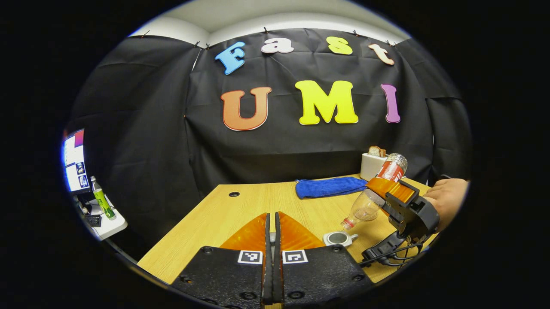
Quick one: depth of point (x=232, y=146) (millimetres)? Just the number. 731
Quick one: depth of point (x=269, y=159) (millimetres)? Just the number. 727
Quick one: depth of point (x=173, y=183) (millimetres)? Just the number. 620
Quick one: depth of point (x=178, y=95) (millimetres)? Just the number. 629
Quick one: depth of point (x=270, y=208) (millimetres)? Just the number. 479
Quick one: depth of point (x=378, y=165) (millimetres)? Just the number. 508
